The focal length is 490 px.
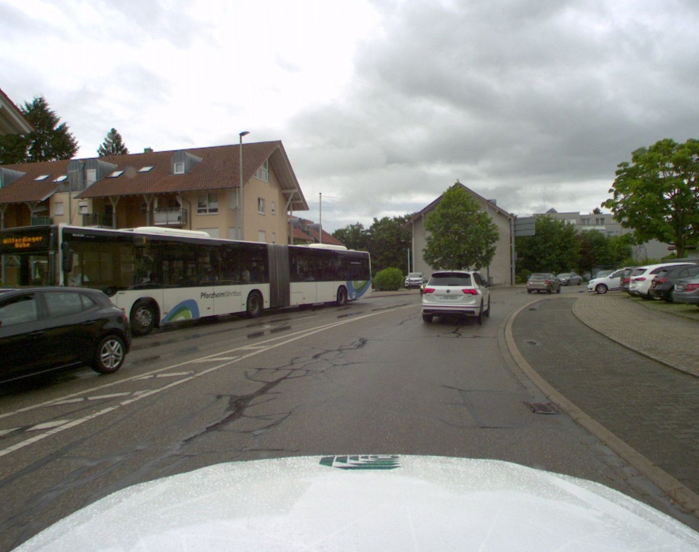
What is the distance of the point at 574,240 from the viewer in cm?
6337

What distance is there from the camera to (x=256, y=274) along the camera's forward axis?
707 inches

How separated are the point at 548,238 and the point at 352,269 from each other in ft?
150

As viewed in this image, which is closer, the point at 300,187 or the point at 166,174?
the point at 166,174

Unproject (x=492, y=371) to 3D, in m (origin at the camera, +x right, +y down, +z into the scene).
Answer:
(2.21, 1.48, 7.60)

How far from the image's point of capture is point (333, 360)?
8800 mm

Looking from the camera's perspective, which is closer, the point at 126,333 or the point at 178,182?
the point at 126,333

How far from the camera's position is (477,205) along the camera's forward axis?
48894mm

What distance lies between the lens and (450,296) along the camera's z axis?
14.1m

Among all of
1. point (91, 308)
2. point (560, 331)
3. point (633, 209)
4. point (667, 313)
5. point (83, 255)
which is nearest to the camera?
point (91, 308)

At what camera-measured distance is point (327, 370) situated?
7774 mm

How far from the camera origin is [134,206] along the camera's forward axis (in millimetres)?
42102

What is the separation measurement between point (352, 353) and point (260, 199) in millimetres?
34161

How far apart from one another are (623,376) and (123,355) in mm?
7752

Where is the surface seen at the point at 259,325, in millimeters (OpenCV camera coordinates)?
(-2776, 1498, 14868)

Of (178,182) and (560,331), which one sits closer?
(560,331)

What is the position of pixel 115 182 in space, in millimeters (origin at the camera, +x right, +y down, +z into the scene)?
(-19951, -7845, 41300)

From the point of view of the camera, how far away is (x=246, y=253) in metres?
17.2

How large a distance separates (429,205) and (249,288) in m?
46.1

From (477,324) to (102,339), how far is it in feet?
33.6

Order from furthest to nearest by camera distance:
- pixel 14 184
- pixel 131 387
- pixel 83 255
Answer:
pixel 14 184 > pixel 83 255 > pixel 131 387

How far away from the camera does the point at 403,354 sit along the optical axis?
933cm

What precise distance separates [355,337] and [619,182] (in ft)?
105
